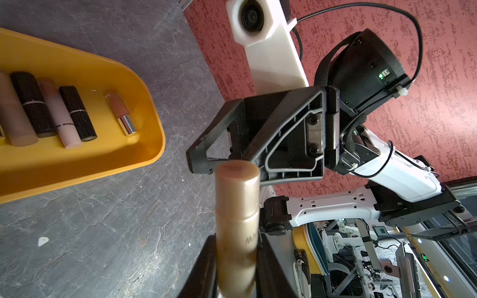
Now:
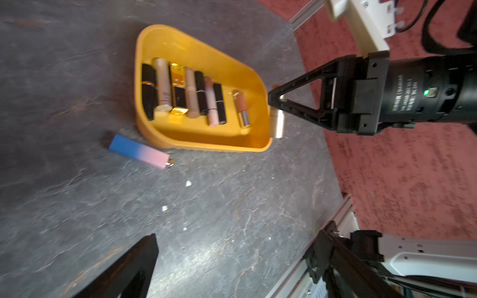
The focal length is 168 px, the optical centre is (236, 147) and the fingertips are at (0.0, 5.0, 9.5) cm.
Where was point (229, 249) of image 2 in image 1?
[137, 286]
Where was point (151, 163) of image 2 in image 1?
out of view
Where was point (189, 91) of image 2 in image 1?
[3, 106]
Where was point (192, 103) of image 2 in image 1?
[15, 123]
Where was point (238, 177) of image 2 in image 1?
[133, 198]
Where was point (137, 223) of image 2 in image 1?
out of view
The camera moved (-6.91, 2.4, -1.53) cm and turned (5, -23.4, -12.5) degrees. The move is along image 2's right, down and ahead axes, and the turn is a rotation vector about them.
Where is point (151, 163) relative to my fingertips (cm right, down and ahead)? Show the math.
In image 1: out of view, so can't triangulate
Depth by eye ≈ 23.0 cm
Right of the camera ≈ -11.7 cm
Down from the camera ≈ 2.0 cm
From the fingertips = (right, down, depth) − fingertips = (-11.7, 2.0, 23.0) − (0.0, 5.0, 9.5) = (-11.7, -3.0, 13.5) cm
Is that point where the fingertips would close? no
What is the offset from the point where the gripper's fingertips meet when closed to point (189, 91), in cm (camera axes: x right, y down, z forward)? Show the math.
In image 1: (3, 106)
Lens distortion: small
Corrected for the turn = (3, 106) rotated by (-5, 23.4, 12.5) degrees = (145, 104)
Parallax in x = 145 − 189 = -44 px
Pixels from centre = 145 − 236 = -91 px
Depth = (focal length × move right − pixels from centre × move ahead) ÷ parallax = (168 × (-6.91) − (-91) × (-1.53)) ÷ (-44) = (-1160.88 − 139.23) ÷ (-44) = -1300.11 ÷ (-44) = 29.5 cm
Right of the camera ≈ -8.4 cm
Down from the camera ≈ -9.4 cm
From the fingertips = (right, down, depth) − fingertips = (-8.4, -9.4, 29.5) − (0.0, 5.0, 9.5) = (-8.4, -14.4, 20.0) cm
Is that point where the fingertips would close? no
